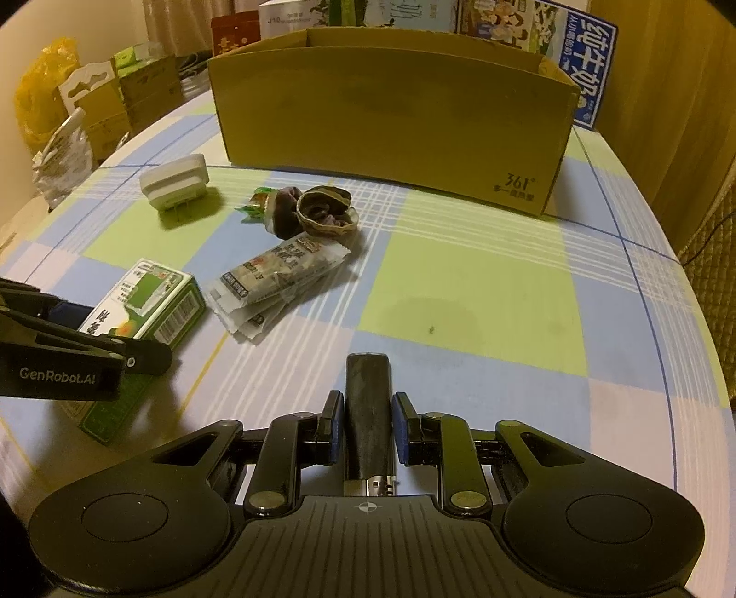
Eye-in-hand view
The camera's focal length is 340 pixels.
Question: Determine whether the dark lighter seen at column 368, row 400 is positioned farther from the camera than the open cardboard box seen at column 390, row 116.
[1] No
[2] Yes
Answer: 1

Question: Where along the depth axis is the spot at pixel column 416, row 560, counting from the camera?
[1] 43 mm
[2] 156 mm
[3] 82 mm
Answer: 1

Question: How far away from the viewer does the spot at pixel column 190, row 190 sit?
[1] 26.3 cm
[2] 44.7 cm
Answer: 1

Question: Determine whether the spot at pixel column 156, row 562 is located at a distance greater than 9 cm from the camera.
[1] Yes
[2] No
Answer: 2

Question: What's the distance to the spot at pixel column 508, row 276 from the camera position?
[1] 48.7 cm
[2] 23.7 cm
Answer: 2

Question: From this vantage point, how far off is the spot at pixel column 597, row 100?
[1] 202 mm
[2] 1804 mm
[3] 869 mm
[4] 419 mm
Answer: 4

